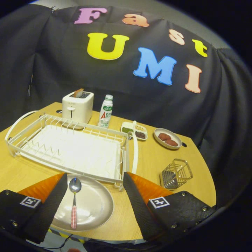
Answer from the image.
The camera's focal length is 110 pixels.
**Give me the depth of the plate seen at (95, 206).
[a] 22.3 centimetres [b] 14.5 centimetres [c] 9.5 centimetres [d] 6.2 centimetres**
a

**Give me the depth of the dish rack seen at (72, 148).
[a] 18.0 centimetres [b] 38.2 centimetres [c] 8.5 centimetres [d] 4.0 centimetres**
b

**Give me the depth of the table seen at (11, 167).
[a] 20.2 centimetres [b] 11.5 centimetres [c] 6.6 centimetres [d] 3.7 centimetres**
a

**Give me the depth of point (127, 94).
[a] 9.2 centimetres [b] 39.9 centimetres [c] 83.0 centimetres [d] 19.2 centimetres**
c

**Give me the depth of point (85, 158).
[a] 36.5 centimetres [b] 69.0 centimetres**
a

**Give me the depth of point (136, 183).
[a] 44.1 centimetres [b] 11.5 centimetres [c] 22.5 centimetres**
b

